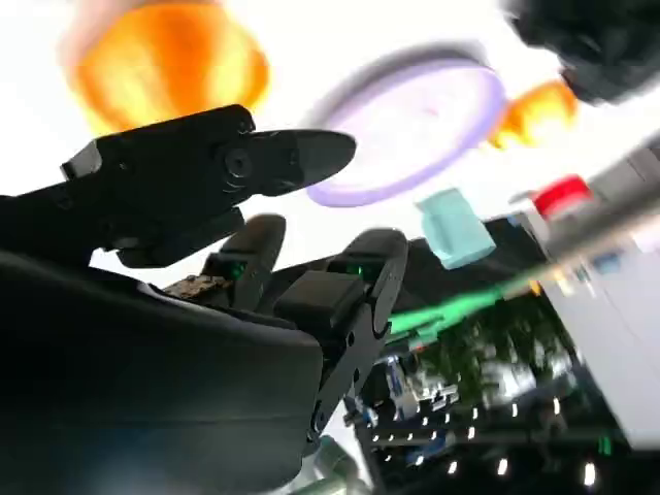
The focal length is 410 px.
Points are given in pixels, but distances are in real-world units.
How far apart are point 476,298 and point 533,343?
2756 mm

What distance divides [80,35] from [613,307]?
8.110 ft

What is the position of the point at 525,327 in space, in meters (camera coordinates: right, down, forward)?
(1.653, 0.646, 3.406)

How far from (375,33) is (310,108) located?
70mm

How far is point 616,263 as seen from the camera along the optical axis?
6.511 feet

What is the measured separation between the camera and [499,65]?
0.353 meters

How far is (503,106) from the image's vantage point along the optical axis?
0.368m

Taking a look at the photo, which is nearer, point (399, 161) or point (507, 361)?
point (399, 161)

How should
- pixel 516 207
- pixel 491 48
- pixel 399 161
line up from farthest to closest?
pixel 516 207, pixel 399 161, pixel 491 48

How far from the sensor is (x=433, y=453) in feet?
15.668

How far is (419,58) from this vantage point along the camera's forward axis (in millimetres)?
303

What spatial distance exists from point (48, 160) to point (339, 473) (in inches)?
50.08

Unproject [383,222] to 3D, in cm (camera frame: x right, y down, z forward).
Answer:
(7.8, -4.3, 59.5)

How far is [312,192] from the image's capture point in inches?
15.27

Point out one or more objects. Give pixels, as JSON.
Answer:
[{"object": "blurred bread", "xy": [165, 61]}]

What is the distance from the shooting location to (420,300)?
3.162 ft

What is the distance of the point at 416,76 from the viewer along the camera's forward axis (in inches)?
11.31
